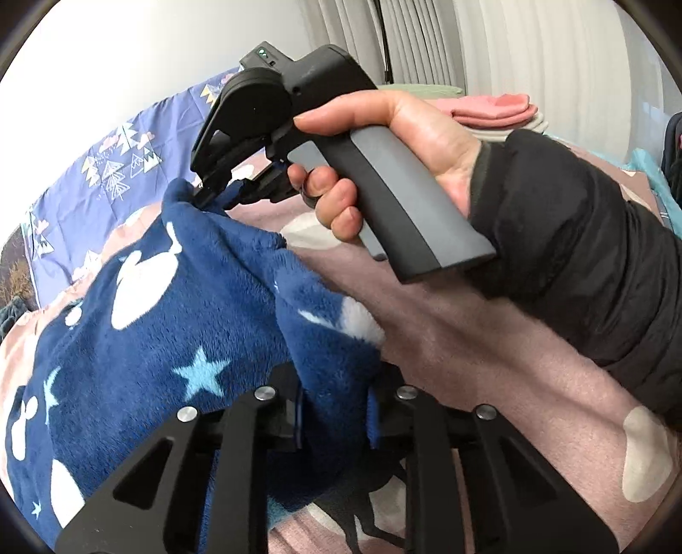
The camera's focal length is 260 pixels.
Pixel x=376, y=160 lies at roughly 11 cm from the camera.
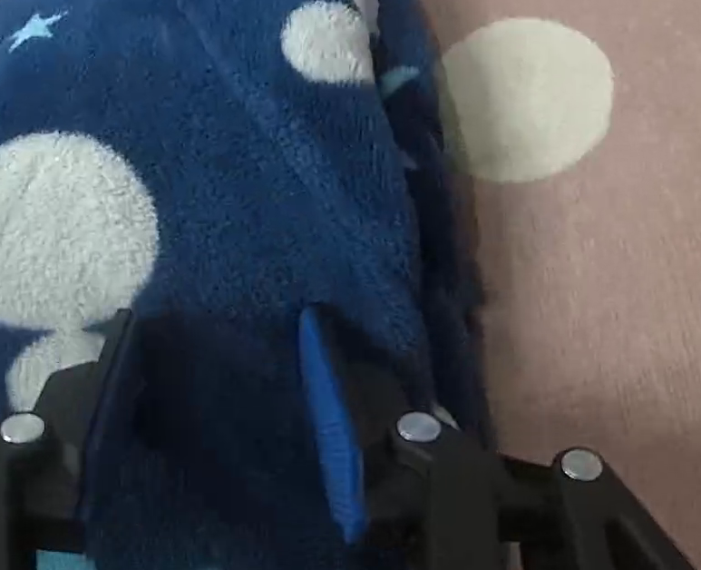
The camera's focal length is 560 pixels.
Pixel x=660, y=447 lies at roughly 11 cm from the camera.
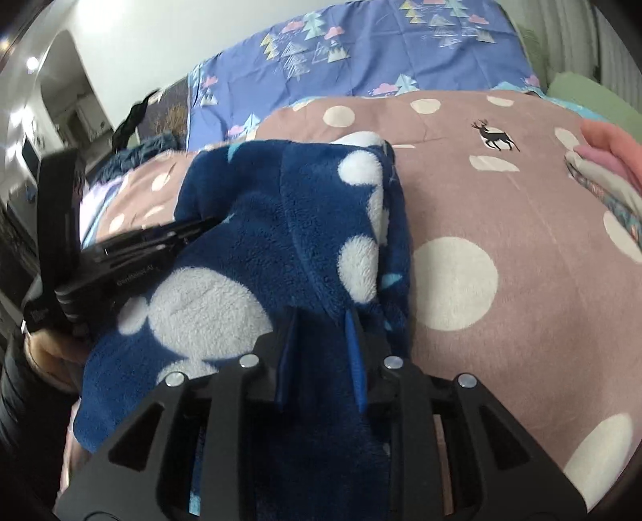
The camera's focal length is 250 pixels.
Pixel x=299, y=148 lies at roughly 16 cm from the camera.
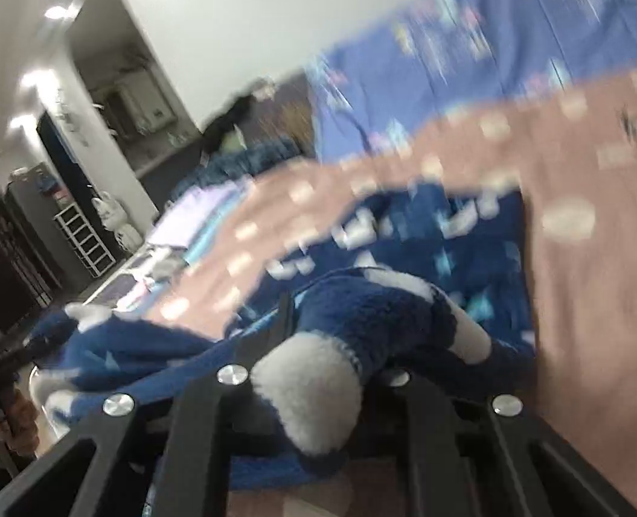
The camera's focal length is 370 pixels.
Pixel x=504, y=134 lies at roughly 72 cm from the camera.
